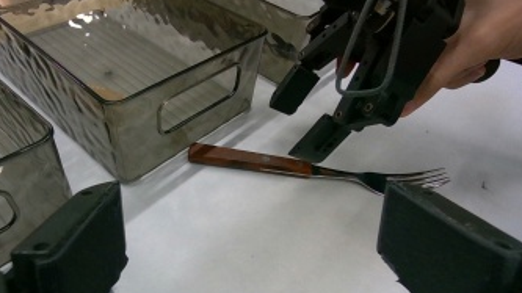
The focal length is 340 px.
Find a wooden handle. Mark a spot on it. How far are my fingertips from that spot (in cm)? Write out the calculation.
Where the fingertips would meet: at (254, 198), depth ≈ 11.4 cm
Wooden handle: at (207, 155), depth ≈ 26.9 cm
Ahead = object depth − fingertip depth = 26.9 − 11.4 = 15.5 cm
Right of the fingertips ≈ -2.4 cm
Down from the fingertips ≈ -2.3 cm
Total distance = √(ahead² + right² + down²) = √(15.5² + (-2.4)² + (-2.3)²) = 15.9 cm
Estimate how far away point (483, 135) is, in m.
0.337
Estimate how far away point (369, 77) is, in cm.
20.0
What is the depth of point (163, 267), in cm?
21.5
